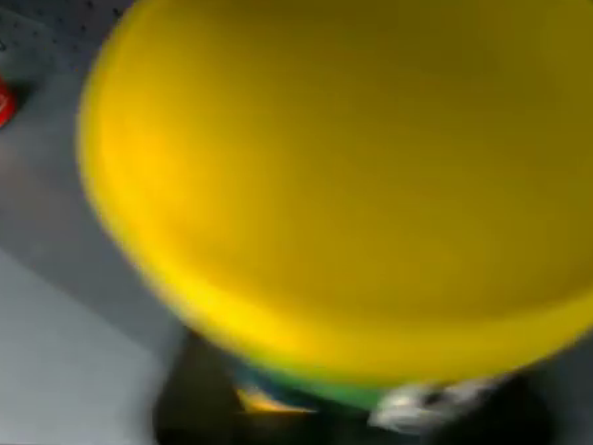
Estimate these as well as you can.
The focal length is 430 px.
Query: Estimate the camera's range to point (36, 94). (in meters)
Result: 0.376 m
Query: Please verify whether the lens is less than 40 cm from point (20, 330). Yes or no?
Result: yes
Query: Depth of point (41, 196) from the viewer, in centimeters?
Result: 32.3 cm
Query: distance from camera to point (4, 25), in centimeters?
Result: 39.0 cm
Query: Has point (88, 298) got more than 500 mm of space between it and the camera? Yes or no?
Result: no
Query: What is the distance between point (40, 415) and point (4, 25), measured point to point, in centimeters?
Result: 34.3 cm
